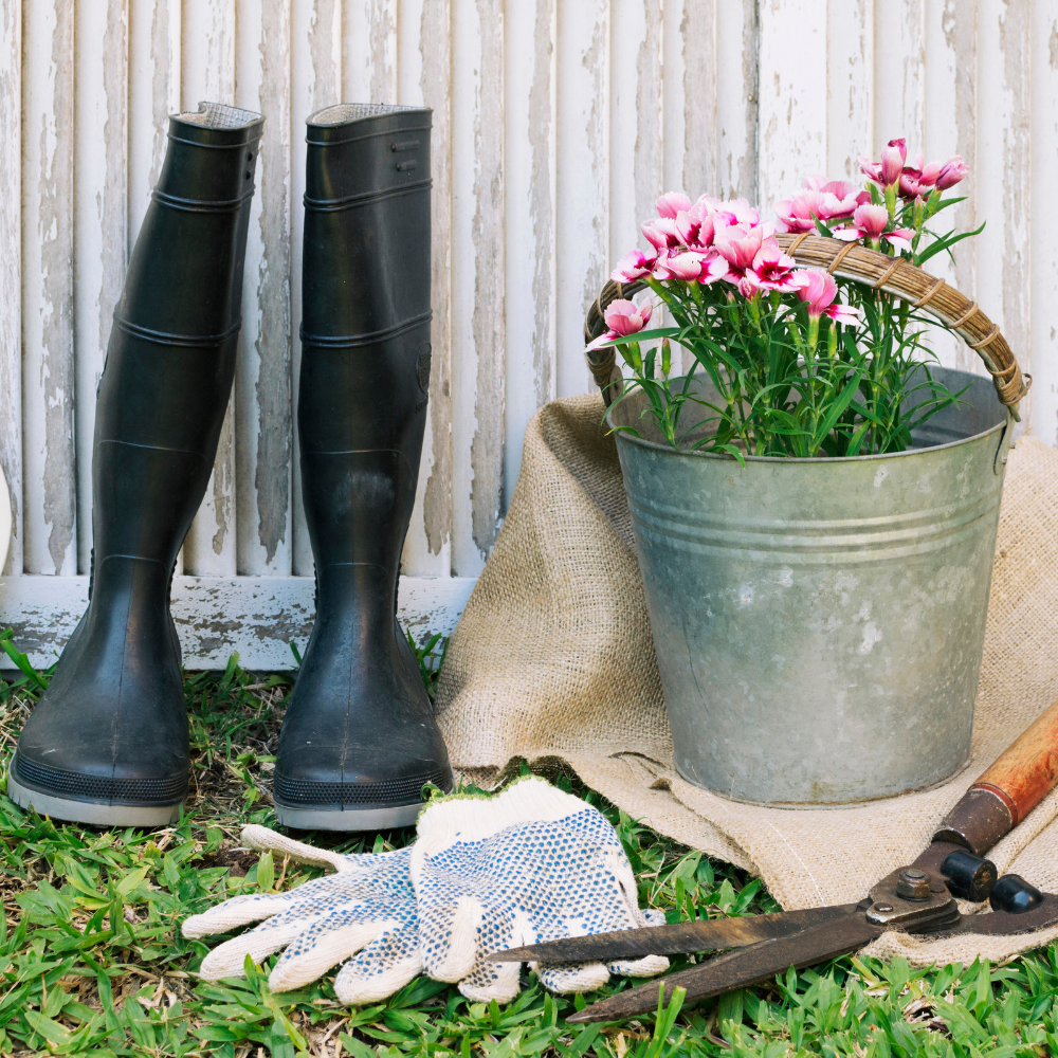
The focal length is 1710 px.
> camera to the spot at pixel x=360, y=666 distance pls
99.7 cm
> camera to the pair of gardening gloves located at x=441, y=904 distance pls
81.2 cm
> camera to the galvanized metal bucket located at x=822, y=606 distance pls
93.6 cm
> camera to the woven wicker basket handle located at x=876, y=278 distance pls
88.6 cm
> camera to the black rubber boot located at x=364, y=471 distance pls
103.2 cm
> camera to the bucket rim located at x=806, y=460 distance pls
91.0 cm
